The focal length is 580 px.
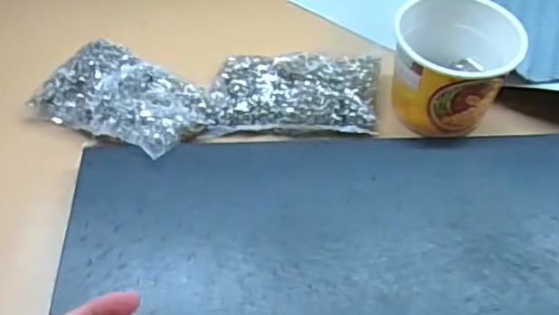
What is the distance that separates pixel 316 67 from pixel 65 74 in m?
0.203

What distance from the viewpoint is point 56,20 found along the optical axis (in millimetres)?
562

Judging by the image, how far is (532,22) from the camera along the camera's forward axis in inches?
21.66

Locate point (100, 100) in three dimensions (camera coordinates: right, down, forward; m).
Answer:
(-0.139, -0.045, 0.453)

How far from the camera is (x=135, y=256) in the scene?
38.1cm

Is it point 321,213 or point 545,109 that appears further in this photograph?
point 545,109

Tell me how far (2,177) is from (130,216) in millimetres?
116

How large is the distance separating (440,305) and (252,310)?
11.6cm

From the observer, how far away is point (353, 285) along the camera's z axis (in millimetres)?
369

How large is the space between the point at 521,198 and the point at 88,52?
0.351 m

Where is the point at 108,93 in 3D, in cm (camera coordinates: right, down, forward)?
(-13.4, -5.0, 45.6)

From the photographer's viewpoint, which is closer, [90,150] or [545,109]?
[90,150]

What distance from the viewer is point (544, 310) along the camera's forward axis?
36.5 centimetres

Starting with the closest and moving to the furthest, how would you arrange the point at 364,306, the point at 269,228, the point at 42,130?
the point at 364,306, the point at 269,228, the point at 42,130

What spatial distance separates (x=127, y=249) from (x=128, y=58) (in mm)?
172

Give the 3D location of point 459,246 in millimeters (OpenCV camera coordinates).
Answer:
(118, 59, 385)

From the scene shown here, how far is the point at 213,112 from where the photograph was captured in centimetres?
46.4

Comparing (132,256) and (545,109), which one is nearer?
(132,256)

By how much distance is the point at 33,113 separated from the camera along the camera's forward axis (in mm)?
467

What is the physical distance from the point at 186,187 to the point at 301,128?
10.5 cm

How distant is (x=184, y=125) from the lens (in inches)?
17.81

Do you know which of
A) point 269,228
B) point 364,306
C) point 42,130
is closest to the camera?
point 364,306

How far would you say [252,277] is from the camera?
0.374m
